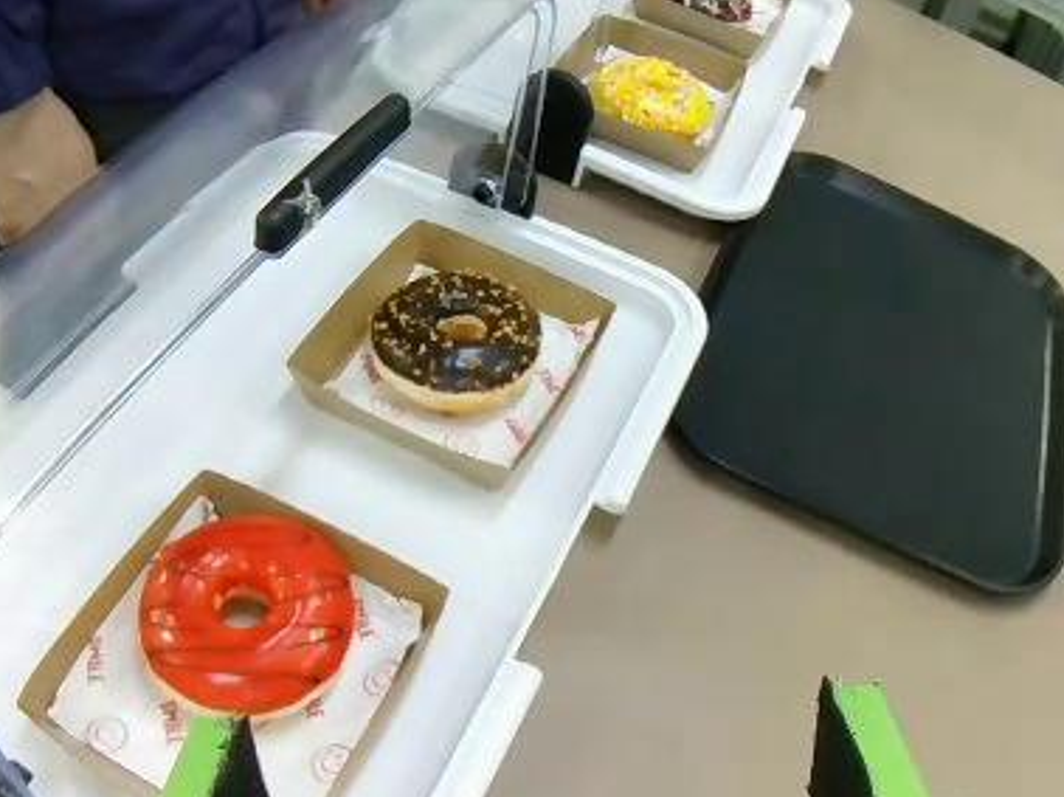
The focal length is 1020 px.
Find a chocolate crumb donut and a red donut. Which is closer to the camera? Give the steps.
Chocolate crumb donut: pixel (454, 339), depth: about 54.3 cm
Red donut: pixel (271, 570), depth: about 43.0 cm
Comparison: 43.0 < 54.3
Answer: red donut
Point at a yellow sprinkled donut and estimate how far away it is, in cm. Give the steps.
Position in the image: (646, 91)
Endpoints: (596, 74), (711, 112)
Span in pixels = sqrt((711 - 596)^2 + (112 - 74)^2) = 121 px
Physical span: about 9.0 cm
Depth = focal length * physical span / span in pixels = 1020 * 9.0 / 121 = 75.9 cm
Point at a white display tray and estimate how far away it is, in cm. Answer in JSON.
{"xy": [215, 404], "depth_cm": 52.4}
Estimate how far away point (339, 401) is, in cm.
51.0
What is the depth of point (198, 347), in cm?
54.7
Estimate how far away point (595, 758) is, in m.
0.435
